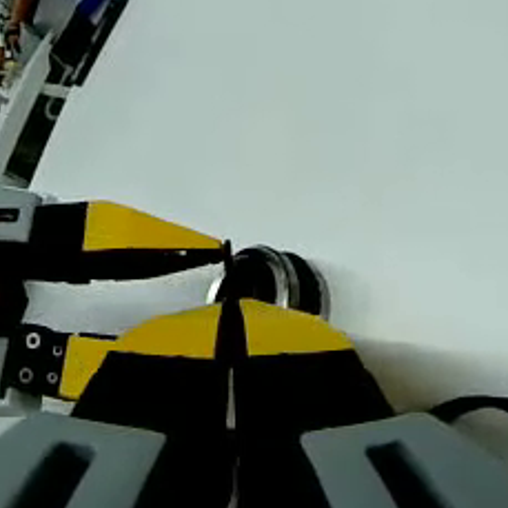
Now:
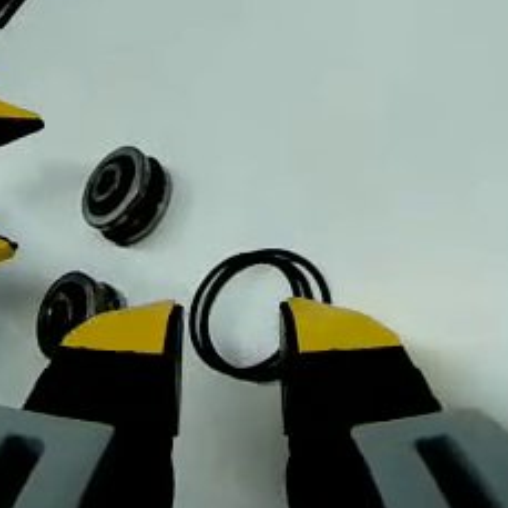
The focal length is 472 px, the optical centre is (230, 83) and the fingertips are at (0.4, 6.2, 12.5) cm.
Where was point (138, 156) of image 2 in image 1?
[270, 259]
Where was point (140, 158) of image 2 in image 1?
[273, 262]
